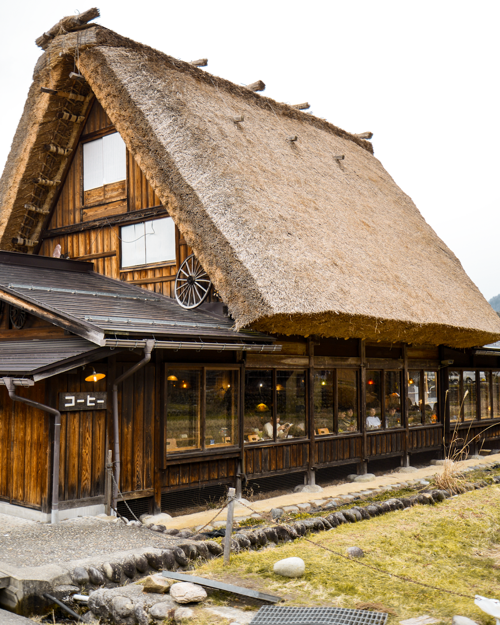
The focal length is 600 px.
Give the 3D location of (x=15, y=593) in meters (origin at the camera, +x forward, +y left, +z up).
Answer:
(5.06, 1.99, -2.38)

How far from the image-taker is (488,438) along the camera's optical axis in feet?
53.2

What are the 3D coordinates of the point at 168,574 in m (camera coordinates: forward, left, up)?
(5.32, 0.73, -2.33)

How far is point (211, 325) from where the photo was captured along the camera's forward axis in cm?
896

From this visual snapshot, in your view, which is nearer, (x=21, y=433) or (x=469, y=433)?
(x=21, y=433)

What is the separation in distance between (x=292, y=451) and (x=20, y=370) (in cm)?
512

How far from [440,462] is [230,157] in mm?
8632

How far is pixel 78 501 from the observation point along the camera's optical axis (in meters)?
7.62

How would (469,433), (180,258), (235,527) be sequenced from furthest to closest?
(469,433)
(180,258)
(235,527)

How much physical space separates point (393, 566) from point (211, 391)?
412 cm

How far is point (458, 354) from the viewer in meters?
14.9

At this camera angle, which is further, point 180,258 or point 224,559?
point 180,258

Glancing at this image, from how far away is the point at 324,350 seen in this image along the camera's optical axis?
1115cm

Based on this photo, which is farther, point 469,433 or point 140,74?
point 469,433

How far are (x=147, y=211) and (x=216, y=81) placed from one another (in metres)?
3.79

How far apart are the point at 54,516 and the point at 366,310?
567cm

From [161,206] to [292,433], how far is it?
464cm

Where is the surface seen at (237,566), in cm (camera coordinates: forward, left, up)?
(571, 12, -244)

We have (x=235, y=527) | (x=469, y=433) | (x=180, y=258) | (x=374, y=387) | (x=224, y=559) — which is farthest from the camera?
(x=469, y=433)

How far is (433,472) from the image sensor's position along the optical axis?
12617mm

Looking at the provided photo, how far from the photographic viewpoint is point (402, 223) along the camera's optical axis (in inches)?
582

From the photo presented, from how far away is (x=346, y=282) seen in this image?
10.2 metres

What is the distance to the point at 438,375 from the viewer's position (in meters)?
14.5
